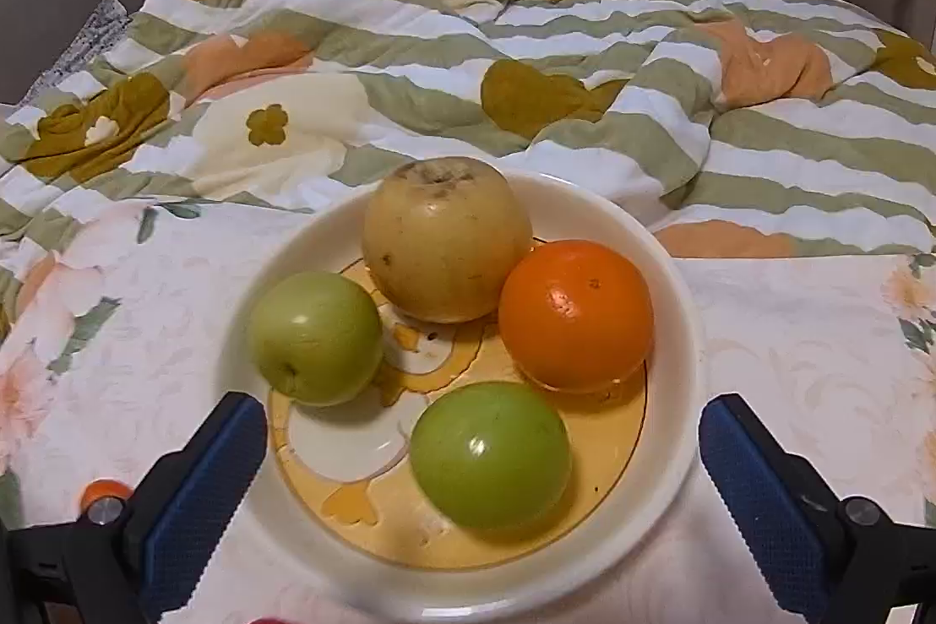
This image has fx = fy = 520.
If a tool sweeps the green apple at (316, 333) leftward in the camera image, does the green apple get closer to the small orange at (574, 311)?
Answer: no
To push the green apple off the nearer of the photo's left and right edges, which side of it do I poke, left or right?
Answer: right
